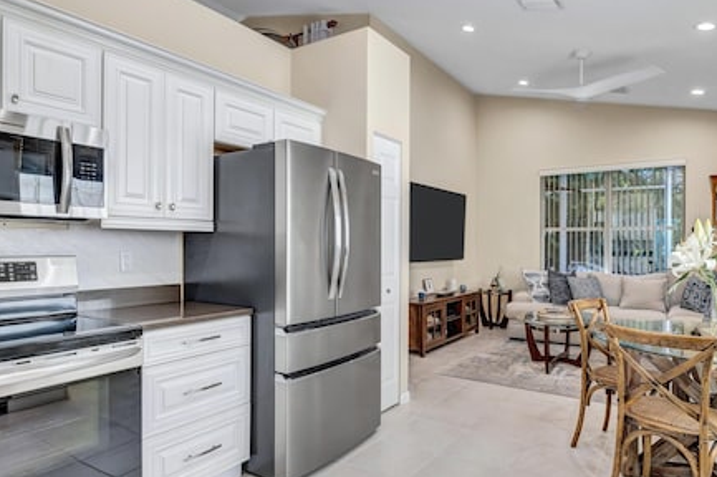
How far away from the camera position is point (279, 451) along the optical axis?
2.62 metres

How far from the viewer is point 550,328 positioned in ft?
17.3

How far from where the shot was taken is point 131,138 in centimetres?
256

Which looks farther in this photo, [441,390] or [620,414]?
[441,390]

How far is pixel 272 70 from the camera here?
388cm

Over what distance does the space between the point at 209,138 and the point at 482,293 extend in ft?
17.5

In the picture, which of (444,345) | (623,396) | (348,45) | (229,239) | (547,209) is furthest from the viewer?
(547,209)

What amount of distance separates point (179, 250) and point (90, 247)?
536mm

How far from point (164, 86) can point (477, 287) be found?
19.2 ft

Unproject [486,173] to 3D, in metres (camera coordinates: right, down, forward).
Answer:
(1.97, -1.00, 7.66)

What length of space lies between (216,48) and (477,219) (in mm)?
5155

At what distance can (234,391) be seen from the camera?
2672mm

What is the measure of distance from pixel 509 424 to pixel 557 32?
3368 millimetres

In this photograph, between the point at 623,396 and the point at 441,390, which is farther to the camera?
the point at 441,390

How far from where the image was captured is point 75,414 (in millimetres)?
1954

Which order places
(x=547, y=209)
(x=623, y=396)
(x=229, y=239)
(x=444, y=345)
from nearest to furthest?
(x=623, y=396)
(x=229, y=239)
(x=444, y=345)
(x=547, y=209)

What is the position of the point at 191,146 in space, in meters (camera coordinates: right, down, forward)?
(-0.91, -0.50, 2.83)

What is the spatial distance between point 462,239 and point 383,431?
406cm

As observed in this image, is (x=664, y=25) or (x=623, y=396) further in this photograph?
(x=664, y=25)

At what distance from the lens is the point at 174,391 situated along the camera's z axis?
2.38m

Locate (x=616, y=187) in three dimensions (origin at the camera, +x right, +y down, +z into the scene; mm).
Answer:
(3617, -703, 6889)

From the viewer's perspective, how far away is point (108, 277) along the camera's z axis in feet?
8.94

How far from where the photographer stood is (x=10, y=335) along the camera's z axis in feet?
6.18
